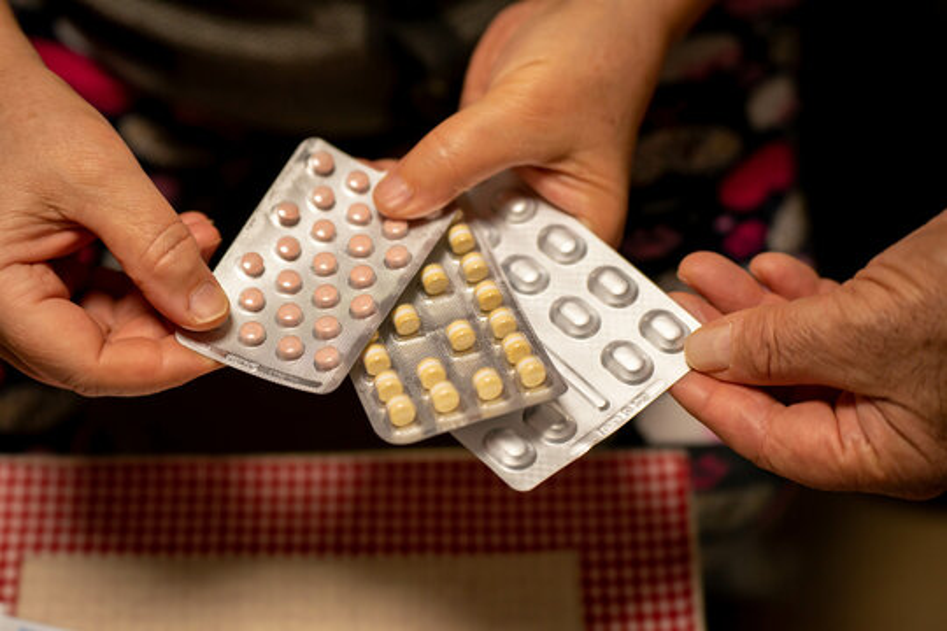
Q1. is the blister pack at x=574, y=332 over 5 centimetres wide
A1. yes

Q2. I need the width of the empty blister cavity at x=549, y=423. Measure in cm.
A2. 1.1

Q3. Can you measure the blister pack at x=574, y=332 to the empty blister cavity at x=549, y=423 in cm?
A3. 3.0

